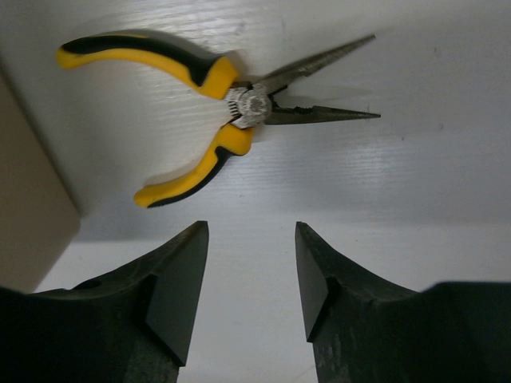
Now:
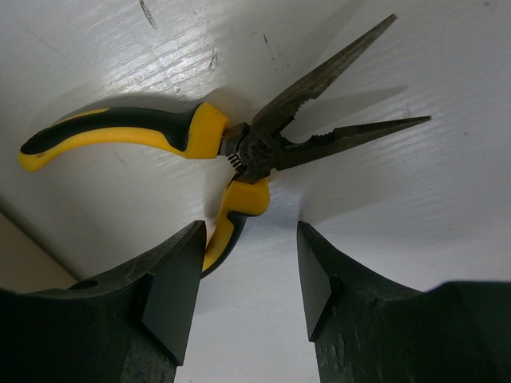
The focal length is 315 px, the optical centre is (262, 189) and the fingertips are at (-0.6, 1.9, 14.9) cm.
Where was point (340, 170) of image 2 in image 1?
[308, 141]
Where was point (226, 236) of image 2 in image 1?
[208, 167]
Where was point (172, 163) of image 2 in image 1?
[180, 99]
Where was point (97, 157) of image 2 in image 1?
[121, 75]
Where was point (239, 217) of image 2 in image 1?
[224, 153]
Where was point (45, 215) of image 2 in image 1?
[54, 112]
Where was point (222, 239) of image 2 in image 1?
[204, 169]
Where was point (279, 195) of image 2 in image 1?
[260, 144]
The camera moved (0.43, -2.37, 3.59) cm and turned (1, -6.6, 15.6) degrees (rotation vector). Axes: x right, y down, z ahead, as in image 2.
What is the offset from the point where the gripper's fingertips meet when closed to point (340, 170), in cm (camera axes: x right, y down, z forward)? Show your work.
Match in image 1: (308, 141)
Lens distortion: small
With the camera's turn undone = (308, 141) rotated by (-1, 6.6, -15.6) degrees = (331, 130)
Parallax in y = 130 - 170 = -40 px
Pixels from centre = 130 - 189 = -59 px
Depth = (focal length * move down - pixels from centre * move ahead) / parallax = (315 * (-2.37) - (-59) * 3.59) / (-40) = (-746.55 - (-211.81)) / (-40) = -534.74 / (-40) = 13.4 cm
Right of the camera = (x - centre x) * depth / focal length = (340 - 262) * 13.4 / 315 = 3.3 cm
Down from the camera = (y - centre y) * depth / focal length = (170 - 189) * 13.4 / 315 = -0.8 cm
From the fingertips = (right, down, depth) - fingertips = (3.3, -0.8, 13.4) - (-0.6, 1.9, 14.9) = (3.9, -2.7, -1.5) cm
Is that point where the fingertips would close? no
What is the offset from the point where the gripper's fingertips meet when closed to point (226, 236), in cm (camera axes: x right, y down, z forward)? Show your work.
Match in image 1: (208, 167)
Lens distortion: small
With the camera's turn undone = (208, 167) rotated by (-1, 6.6, -15.6) degrees = (241, 183)
Parallax in y = 183 - 236 = -53 px
Pixels from centre = 183 - 189 = -6 px
Depth = (focal length * move down - pixels from centre * move ahead) / parallax = (315 * (-2.37) - (-6) * 3.59) / (-53) = (-746.55 - (-21.54)) / (-53) = -725.01 / (-53) = 13.7 cm
Right of the camera = (x - centre x) * depth / focal length = (226 - 262) * 13.7 / 315 = -1.6 cm
Down from the camera = (y - centre y) * depth / focal length = (236 - 189) * 13.7 / 315 = 2.0 cm
From the fingertips = (right, down, depth) - fingertips = (-1.6, 2.0, 13.7) - (-0.6, 1.9, 14.9) = (-1.0, 0.1, -1.2) cm
Is that point where the fingertips would close? yes
